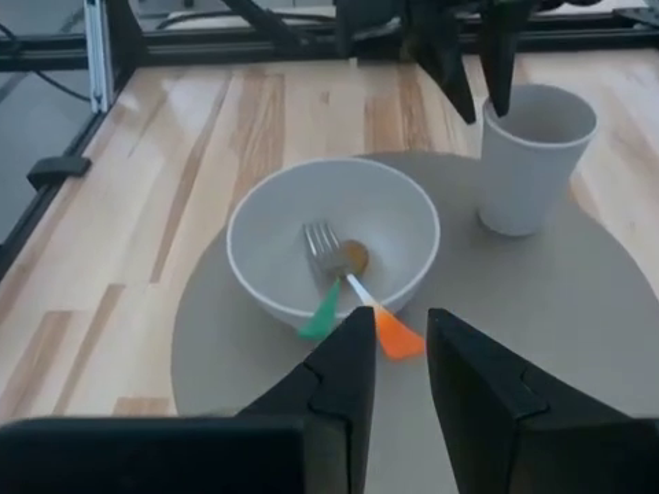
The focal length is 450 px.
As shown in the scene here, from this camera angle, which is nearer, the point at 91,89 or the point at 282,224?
the point at 282,224

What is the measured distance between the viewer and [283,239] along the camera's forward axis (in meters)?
0.370

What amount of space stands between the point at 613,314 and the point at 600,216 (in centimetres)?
10.8

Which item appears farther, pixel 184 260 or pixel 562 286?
pixel 184 260

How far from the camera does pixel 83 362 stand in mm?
339

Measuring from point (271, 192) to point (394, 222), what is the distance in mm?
98

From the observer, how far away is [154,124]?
0.542 metres

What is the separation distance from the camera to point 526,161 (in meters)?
0.308

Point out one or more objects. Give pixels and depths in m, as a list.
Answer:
- mat (523, 295): 0.338 m

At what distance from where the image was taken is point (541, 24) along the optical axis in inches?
23.63

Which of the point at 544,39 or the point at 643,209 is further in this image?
the point at 544,39

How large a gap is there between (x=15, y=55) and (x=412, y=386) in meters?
0.704

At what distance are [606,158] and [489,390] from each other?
46.3cm

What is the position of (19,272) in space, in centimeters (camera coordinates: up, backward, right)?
(-2.2, -40.5, -26.9)

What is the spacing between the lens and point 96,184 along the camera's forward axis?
1.563 feet

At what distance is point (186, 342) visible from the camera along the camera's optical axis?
1.121 ft

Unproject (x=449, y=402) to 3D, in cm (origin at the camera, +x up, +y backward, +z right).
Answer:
(-3.0, -8.5, 2.3)

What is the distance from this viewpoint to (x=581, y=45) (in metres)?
0.574
